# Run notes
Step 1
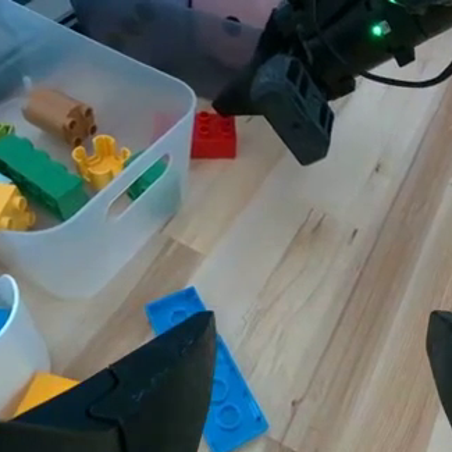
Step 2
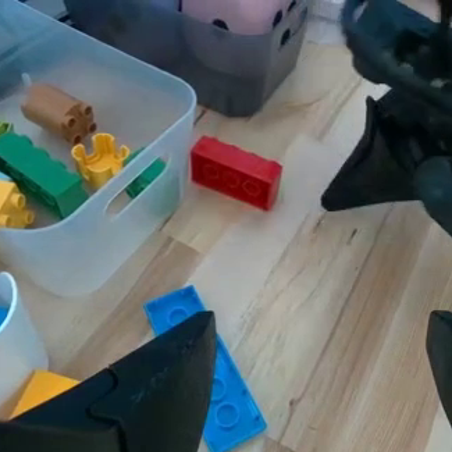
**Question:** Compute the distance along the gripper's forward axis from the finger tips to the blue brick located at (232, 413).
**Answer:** 10.6 centimeters from the fingertips.

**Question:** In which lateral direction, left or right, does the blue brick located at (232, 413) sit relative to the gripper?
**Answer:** The blue brick located at (232, 413)? left.

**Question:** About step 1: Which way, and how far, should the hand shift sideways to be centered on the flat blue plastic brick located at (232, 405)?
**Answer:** Roughly 4.1 centimeters to the left for the flat blue plastic brick located at (232, 405).

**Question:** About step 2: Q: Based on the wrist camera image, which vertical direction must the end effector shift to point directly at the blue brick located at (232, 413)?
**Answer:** Down, in the image.

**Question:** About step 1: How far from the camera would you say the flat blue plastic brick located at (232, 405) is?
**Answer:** 24.8 centimeters, roughly.

